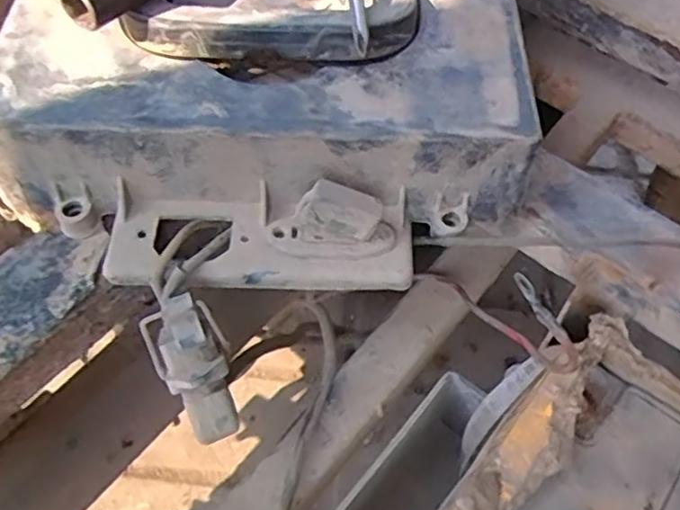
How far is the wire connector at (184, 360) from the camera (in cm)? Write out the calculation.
Edge pixels: (162, 306), (234, 434)
Actual span ≈ 5.4 cm
Span in the image = √((234 − 162)² + (434 − 306)²) = 147 px
Focal length ≈ 660 px
Distance = focal length × actual span / span in the image = 660 × 5.4 / 147 = 24.2 cm
